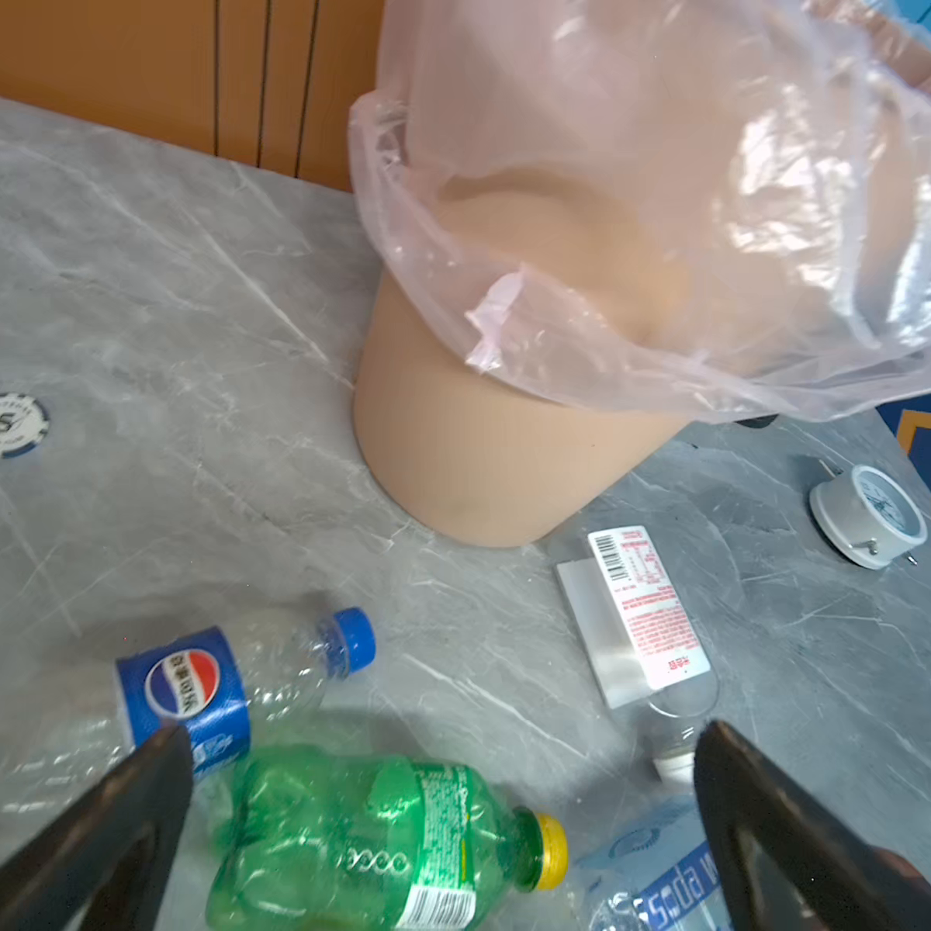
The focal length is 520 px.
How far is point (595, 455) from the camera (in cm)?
26.1
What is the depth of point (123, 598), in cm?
27.1
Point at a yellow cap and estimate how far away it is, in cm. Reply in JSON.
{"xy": [554, 839], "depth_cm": 25.2}
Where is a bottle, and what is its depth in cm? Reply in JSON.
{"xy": [358, 842], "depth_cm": 19.9}
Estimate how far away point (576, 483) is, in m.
0.289
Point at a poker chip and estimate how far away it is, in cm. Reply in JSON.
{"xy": [1, 424], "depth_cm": 29.1}
